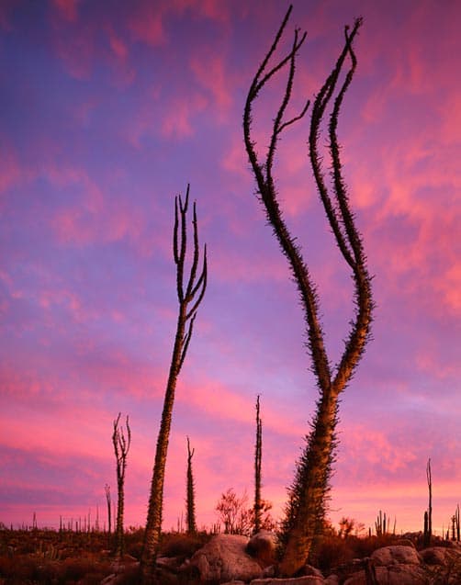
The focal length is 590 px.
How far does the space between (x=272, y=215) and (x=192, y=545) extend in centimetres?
1102

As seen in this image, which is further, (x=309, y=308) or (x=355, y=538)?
(x=355, y=538)

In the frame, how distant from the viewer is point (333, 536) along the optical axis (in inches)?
749

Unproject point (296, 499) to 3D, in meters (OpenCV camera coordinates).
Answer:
(1.37, 4.30, 12.30)

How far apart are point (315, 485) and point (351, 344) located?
3.02 meters

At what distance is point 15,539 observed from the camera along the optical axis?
37906 mm

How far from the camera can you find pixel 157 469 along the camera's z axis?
16.1 meters

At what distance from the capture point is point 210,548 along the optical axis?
51.5ft

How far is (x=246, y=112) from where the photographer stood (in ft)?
49.9

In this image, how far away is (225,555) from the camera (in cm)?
1531

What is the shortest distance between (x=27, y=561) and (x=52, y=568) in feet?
6.82

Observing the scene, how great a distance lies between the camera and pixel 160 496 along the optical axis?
16047mm

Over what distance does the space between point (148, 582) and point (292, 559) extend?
5.17 m

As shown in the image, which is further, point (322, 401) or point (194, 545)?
point (194, 545)

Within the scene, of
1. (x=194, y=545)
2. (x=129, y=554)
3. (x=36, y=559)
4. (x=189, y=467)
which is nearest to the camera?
(x=194, y=545)

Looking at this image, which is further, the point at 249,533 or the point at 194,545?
the point at 249,533

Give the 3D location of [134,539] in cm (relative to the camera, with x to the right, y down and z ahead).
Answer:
(-566, 1456, 3488)

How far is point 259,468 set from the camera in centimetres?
3033

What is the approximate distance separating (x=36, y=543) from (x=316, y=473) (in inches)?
1151

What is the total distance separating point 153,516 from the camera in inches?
622

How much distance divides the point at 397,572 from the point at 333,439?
2.89 meters

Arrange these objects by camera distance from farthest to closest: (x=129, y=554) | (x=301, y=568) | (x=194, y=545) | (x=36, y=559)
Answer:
1. (x=129, y=554)
2. (x=36, y=559)
3. (x=194, y=545)
4. (x=301, y=568)

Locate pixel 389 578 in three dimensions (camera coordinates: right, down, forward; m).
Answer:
(3.17, 5.68, 11.76)
